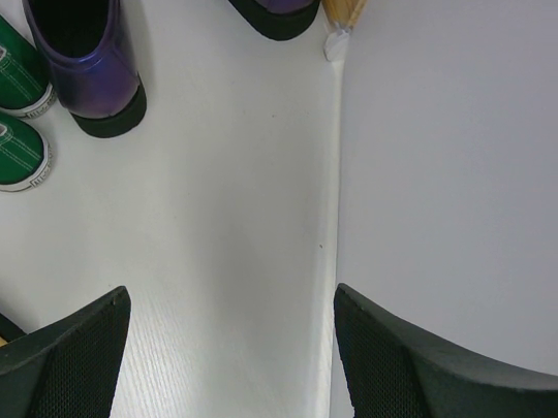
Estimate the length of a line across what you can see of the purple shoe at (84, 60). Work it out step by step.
Real span ≈ 6.7 cm
Edges: (49, 70), (131, 48)
Span in pixels = √((131 − 49)² + (70 − 48)²) = 85 px
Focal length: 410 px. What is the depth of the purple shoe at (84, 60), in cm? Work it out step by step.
Distance = focal length × real span / span in pixels = 410 × 6.7 / 85 = 32.3 cm
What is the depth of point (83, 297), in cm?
37.2
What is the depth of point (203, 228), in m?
0.39
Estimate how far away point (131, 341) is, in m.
0.37
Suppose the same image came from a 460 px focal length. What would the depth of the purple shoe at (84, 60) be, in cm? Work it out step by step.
Distance = focal length × real span / span in pixels = 460 × 6.7 / 85 = 36.3 cm
